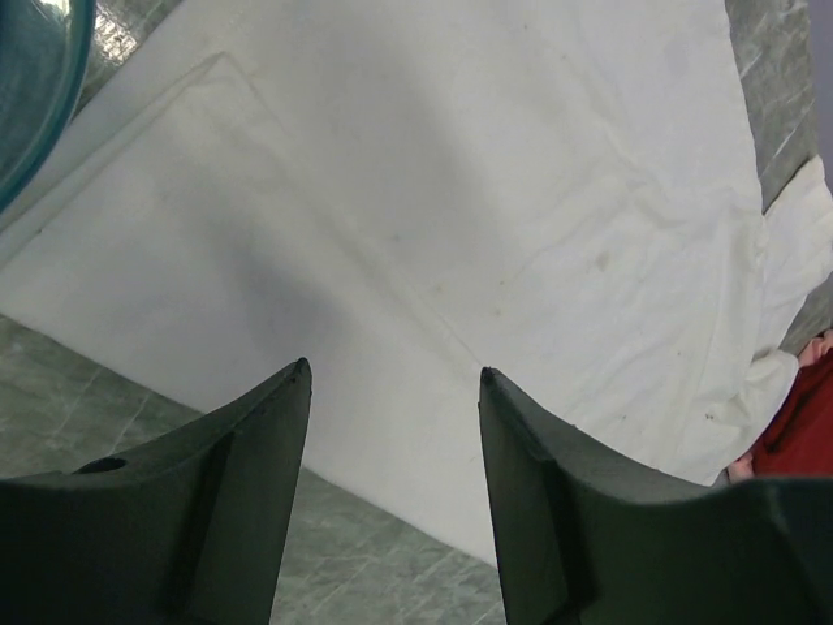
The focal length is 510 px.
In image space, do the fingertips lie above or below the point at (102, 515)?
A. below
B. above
B
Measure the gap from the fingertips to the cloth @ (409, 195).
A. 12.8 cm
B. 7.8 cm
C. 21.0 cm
A
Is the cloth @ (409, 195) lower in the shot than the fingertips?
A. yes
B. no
B
